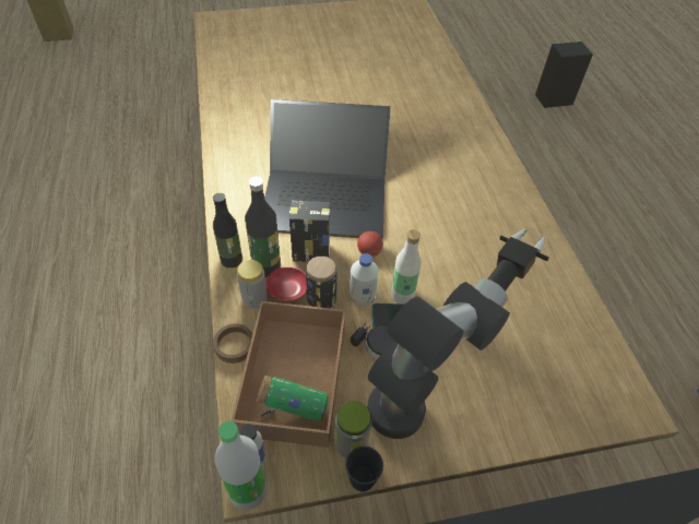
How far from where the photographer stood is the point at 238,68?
2.07 m

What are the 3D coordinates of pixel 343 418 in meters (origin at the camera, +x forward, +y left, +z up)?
(1.097, 0.012, -0.302)

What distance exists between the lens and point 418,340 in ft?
3.33

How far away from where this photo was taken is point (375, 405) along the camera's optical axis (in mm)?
1223

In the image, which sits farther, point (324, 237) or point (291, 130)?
point (291, 130)

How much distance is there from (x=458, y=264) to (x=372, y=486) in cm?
63.2

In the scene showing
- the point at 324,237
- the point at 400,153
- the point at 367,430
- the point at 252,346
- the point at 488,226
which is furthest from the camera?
the point at 400,153

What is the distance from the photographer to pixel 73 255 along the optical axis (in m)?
2.38

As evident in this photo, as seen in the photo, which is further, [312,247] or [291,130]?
[291,130]

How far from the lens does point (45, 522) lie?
67.91 inches

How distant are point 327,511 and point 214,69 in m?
1.56

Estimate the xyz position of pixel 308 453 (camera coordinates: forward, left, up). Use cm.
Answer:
(118.8, 8.6, -40.0)

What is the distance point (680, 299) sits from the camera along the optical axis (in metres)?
2.34

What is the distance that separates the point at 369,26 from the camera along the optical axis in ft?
7.50

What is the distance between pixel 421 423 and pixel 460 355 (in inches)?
8.53

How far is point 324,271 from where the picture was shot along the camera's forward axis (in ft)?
4.36

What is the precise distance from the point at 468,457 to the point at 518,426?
5.45 inches
